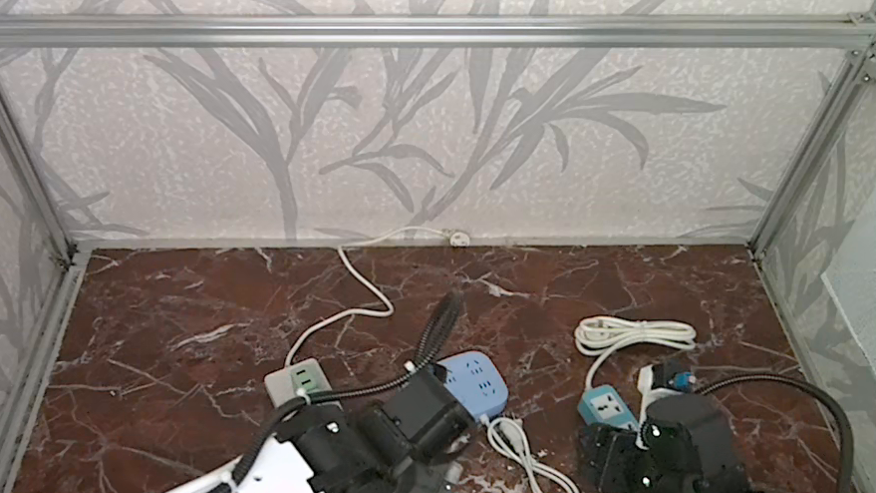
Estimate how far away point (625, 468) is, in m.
0.76
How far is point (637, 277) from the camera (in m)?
1.22
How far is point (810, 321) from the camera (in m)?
1.18
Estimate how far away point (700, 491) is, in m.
0.63
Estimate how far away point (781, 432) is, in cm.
101.9
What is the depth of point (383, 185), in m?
1.21
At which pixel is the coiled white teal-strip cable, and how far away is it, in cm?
(598, 335), 109.9 cm
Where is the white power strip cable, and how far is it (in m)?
(352, 315), 1.150 m
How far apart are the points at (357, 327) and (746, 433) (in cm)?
57.8
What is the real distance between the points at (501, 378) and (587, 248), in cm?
34.1
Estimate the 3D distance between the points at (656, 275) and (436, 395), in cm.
74.9
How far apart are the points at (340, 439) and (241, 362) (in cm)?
56.8
